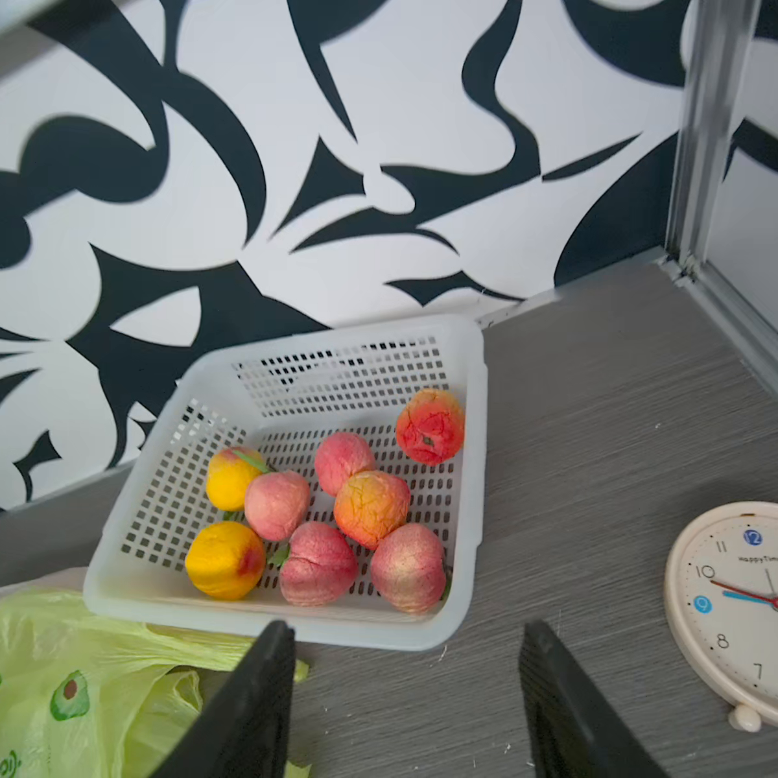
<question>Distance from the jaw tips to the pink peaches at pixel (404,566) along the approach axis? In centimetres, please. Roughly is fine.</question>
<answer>18</answer>
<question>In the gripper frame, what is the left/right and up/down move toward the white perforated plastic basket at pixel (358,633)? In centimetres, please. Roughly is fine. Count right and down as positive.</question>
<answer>-4, 16</answer>
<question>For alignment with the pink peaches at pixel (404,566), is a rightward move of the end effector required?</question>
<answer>No.</answer>
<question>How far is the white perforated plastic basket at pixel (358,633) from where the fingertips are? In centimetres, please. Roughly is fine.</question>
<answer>20</answer>
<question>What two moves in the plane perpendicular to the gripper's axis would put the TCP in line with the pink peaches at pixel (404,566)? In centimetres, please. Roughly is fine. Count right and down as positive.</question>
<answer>-1, 17</answer>
